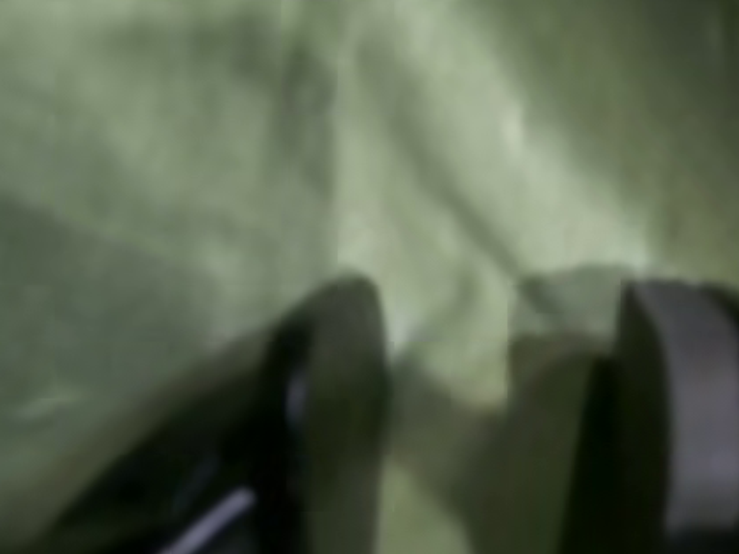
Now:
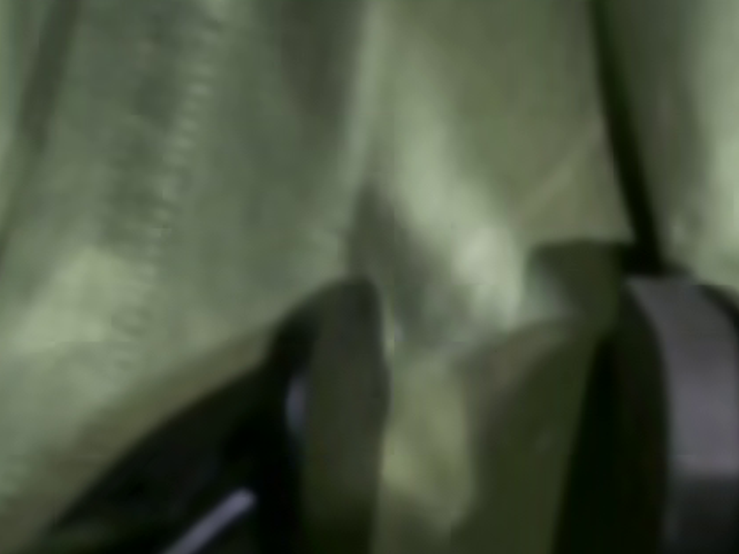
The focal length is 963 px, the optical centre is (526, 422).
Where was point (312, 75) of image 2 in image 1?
out of view
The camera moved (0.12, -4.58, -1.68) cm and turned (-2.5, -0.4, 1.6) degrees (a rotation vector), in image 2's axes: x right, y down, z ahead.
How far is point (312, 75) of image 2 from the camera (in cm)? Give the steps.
Same point in image 1: out of view, so can't triangulate
Depth ≈ 11.7 cm
